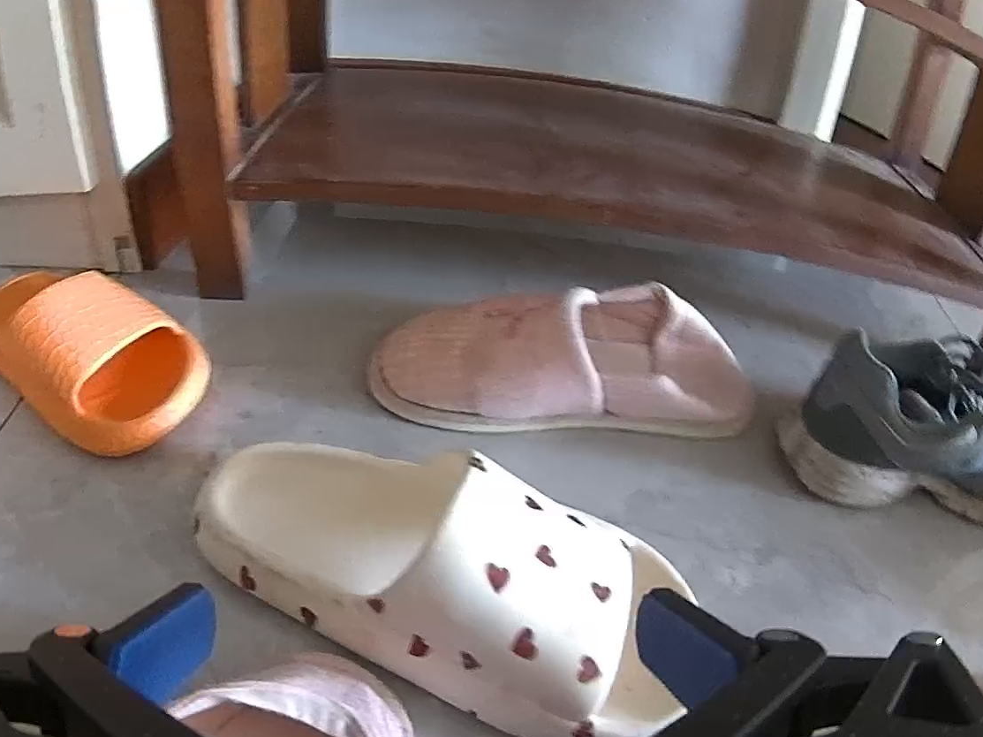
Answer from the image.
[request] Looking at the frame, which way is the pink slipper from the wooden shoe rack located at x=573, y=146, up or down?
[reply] down
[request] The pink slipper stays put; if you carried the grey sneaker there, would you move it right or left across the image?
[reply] left
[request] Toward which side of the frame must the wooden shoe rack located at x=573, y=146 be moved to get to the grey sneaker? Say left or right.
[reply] right
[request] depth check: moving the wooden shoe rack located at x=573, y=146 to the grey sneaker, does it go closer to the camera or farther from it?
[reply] closer
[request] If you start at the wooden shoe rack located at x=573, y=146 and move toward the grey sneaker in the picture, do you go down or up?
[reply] down
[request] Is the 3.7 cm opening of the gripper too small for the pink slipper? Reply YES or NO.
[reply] YES
